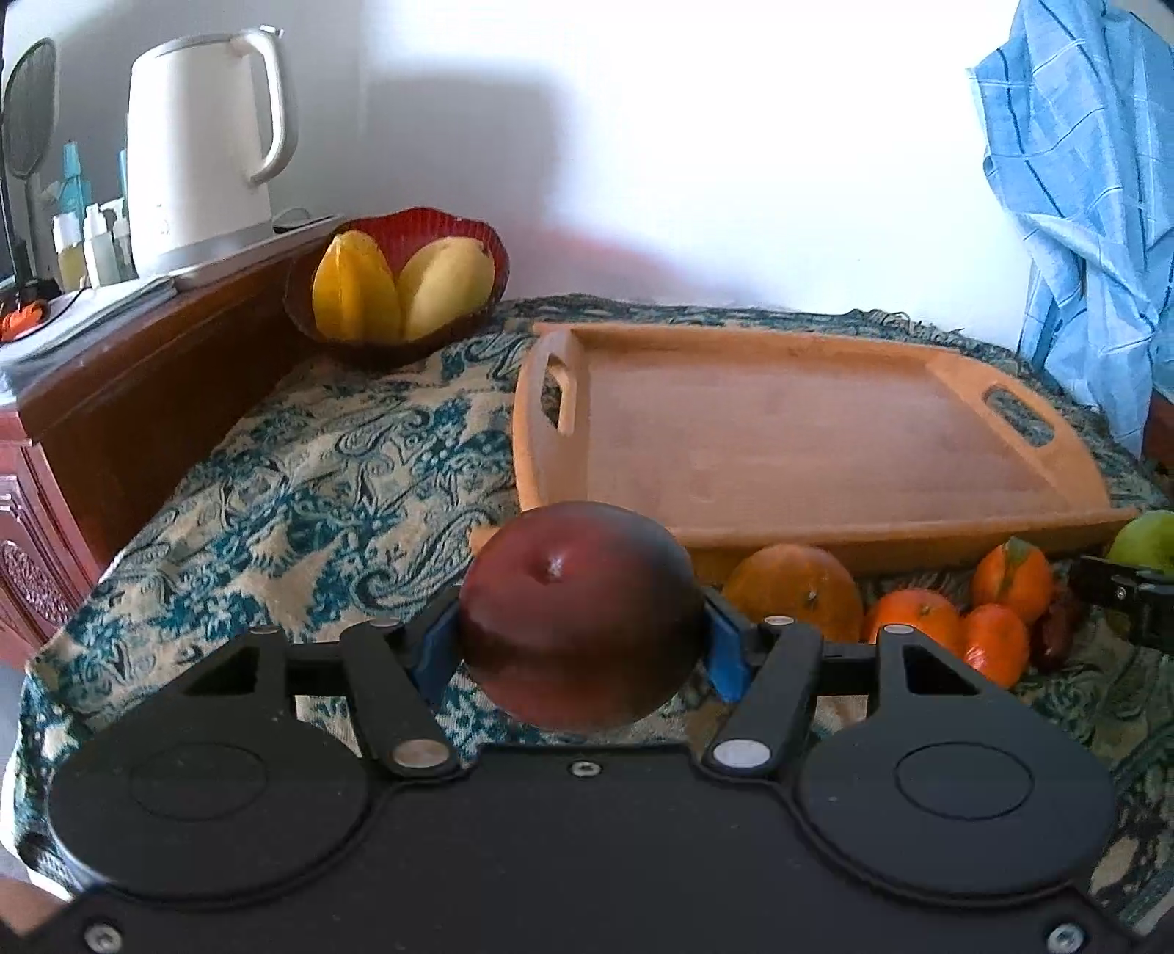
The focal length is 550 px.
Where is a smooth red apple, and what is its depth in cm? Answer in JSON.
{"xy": [580, 616], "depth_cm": 11.2}
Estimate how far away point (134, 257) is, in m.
0.387
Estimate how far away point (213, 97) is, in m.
0.339
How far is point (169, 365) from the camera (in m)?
0.337
